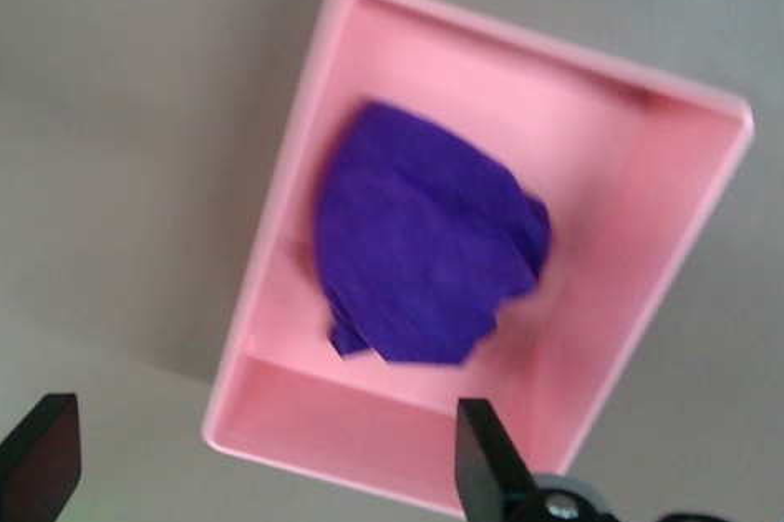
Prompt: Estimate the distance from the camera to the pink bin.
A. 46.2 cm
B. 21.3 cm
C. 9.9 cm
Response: A

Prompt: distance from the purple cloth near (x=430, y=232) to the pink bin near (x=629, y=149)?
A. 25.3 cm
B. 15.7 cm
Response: B

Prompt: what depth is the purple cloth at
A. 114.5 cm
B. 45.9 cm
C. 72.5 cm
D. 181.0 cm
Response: B

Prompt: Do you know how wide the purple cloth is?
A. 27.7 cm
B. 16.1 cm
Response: B

